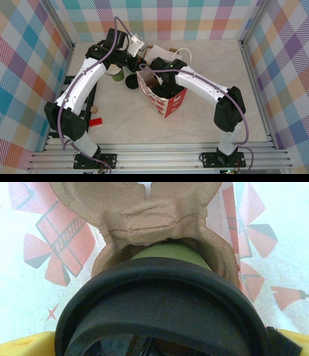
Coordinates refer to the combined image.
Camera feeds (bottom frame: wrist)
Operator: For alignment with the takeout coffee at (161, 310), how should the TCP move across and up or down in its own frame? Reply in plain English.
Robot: In the plane normal to the approach direction, the tool must move to align with the takeout coffee at (161, 310) by 0.001 metres to the left and 0.028 metres up.
